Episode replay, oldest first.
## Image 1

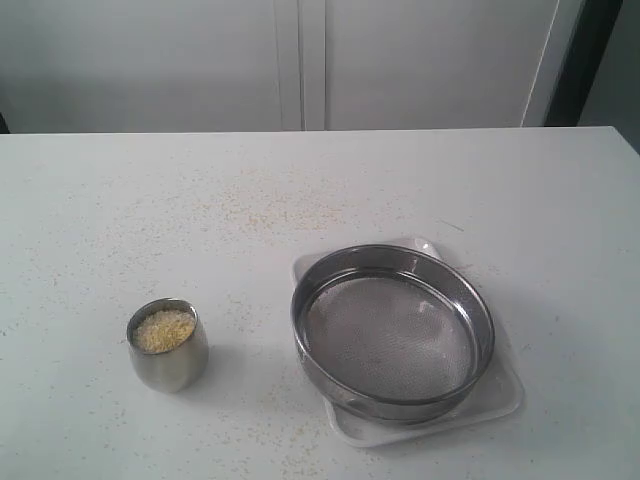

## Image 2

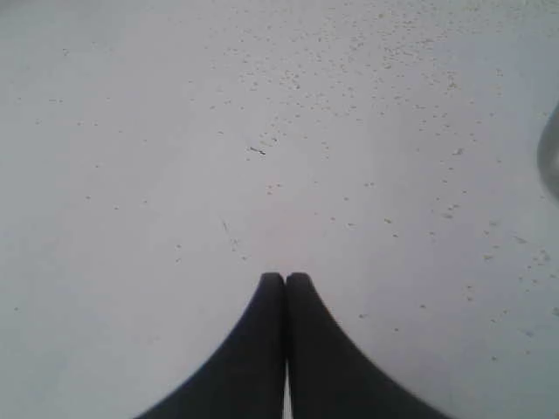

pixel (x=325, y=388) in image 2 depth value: 6.6 cm.
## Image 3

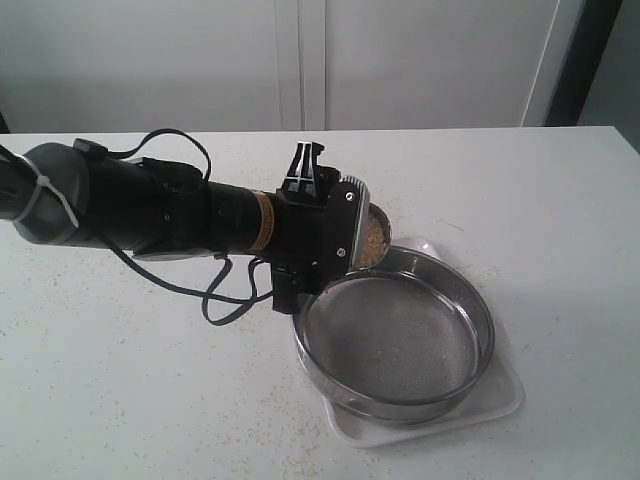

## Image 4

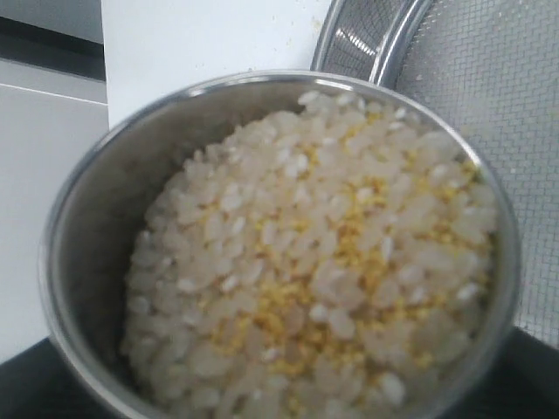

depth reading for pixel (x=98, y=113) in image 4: 89.8 cm.
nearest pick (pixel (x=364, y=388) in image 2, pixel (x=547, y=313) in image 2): Pixel (x=364, y=388) in image 2.
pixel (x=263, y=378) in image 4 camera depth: 6.8 cm.
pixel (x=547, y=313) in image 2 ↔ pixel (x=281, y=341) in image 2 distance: 19.2 cm.
